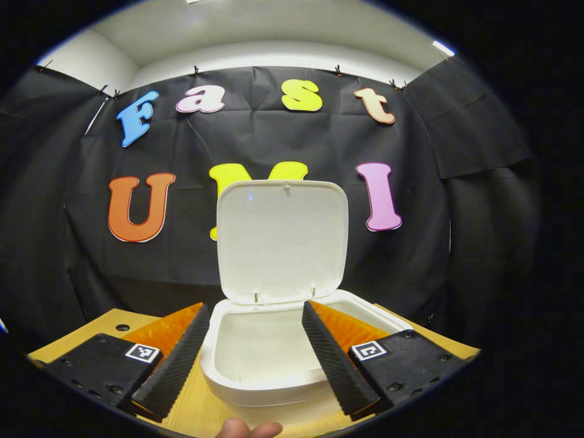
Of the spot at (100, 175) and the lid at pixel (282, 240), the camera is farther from the spot at (100, 175).
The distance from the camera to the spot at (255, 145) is 62.1 cm.
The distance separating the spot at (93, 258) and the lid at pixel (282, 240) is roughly 73.0 cm.
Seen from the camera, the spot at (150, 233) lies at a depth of 50.3 cm.
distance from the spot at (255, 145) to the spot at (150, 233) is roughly 49.3 cm
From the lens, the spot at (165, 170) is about 55.0 cm away.
